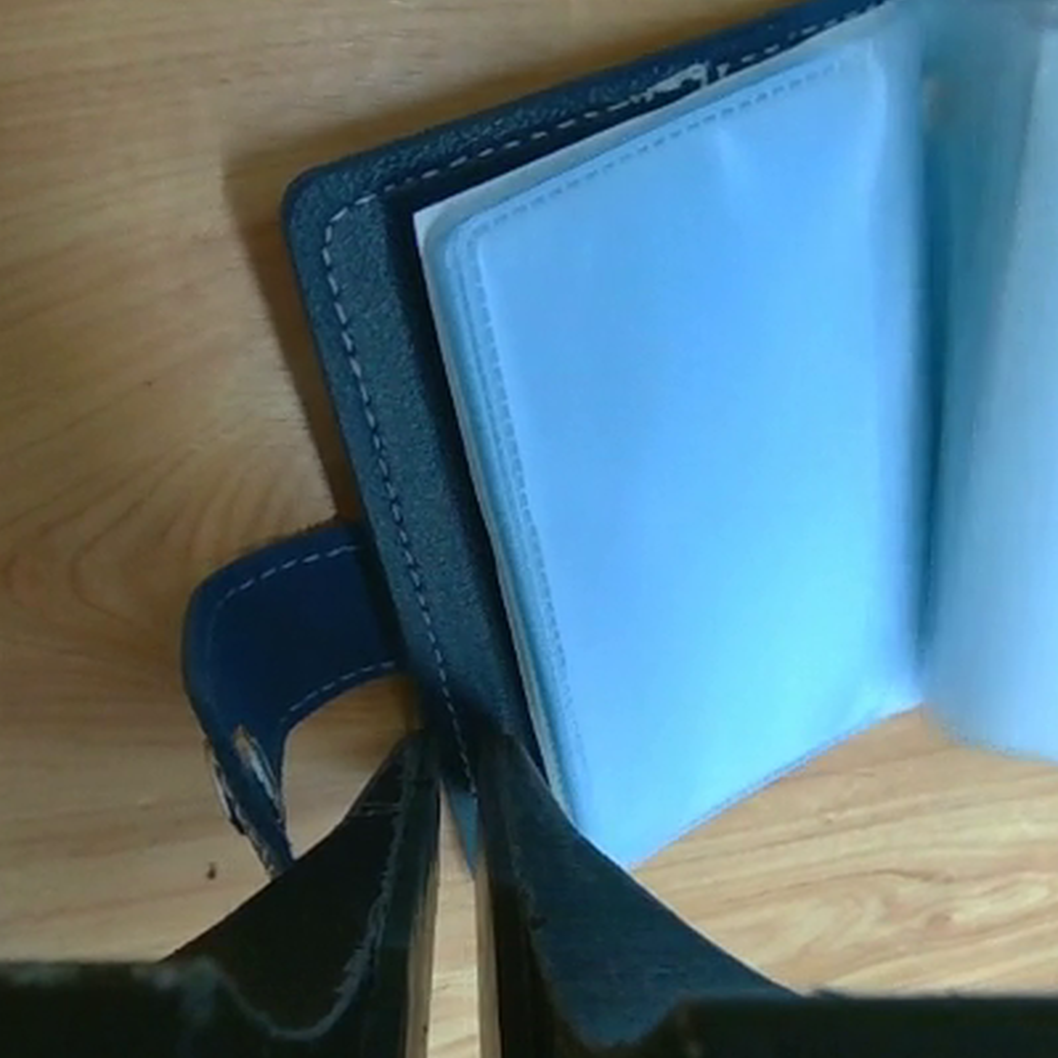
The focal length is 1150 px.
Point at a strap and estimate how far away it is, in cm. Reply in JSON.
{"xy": [290, 589], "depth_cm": 13.1}
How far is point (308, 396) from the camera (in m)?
0.124
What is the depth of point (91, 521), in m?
0.121
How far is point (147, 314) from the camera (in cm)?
11.4
